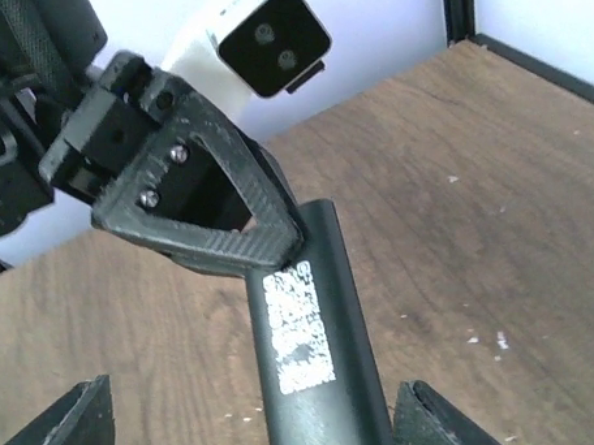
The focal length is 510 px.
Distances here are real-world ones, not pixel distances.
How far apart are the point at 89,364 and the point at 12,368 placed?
96mm

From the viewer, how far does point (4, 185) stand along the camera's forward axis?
10.03 inches

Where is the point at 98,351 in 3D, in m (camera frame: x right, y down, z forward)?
(-0.195, 0.127, 0.485)

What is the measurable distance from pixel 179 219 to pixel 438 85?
19.90 inches

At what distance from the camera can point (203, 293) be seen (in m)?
0.499

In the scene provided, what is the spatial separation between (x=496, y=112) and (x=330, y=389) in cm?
49.2

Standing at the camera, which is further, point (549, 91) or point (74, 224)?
point (74, 224)

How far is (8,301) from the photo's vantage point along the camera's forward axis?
578 mm

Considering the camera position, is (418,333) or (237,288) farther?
(237,288)

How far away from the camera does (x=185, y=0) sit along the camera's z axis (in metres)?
0.579

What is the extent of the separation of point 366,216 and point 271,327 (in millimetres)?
355

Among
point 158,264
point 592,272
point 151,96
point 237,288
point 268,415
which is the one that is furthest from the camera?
point 158,264

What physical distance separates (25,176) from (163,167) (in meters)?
0.106

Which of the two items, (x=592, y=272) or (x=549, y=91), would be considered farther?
(x=549, y=91)

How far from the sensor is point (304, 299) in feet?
0.541

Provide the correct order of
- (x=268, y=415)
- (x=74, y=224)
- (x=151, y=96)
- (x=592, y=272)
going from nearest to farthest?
(x=268, y=415), (x=151, y=96), (x=592, y=272), (x=74, y=224)

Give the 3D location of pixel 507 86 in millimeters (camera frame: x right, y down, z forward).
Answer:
(237, -154, 588)

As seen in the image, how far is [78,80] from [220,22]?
0.076m

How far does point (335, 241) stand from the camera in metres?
0.174

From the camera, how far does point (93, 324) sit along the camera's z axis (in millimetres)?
513

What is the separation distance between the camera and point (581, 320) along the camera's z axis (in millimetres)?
377

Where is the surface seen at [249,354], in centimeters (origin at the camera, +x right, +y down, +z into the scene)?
(-4.1, 11.4, 43.4)

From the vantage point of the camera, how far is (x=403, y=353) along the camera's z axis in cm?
39.7
